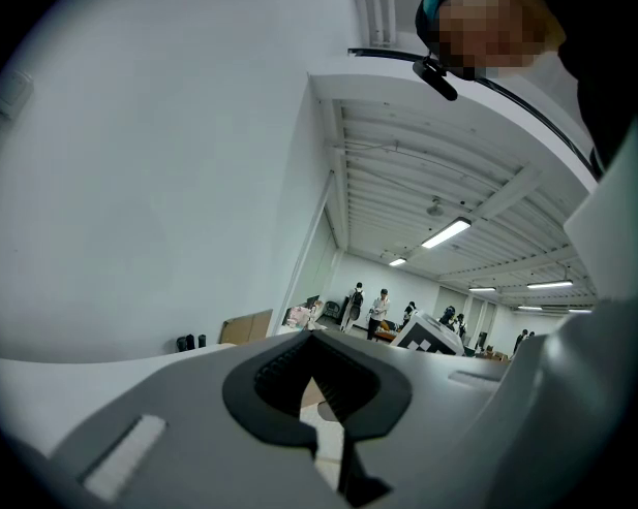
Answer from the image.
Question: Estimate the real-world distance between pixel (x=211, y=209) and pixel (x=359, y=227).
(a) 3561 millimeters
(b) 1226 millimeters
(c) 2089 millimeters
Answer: (a) 3561 millimeters

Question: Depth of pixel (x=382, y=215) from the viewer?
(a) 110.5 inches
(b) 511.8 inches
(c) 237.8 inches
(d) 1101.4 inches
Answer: (a) 110.5 inches

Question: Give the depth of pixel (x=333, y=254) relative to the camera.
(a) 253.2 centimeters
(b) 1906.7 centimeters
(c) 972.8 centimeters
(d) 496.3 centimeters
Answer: (d) 496.3 centimeters

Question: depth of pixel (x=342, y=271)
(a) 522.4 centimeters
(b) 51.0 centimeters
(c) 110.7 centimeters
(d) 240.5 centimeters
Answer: (a) 522.4 centimeters

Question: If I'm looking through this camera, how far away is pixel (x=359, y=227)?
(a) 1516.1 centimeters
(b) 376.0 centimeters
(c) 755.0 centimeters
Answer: (b) 376.0 centimeters

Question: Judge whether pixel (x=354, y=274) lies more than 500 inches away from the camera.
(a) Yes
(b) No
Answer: (b) No

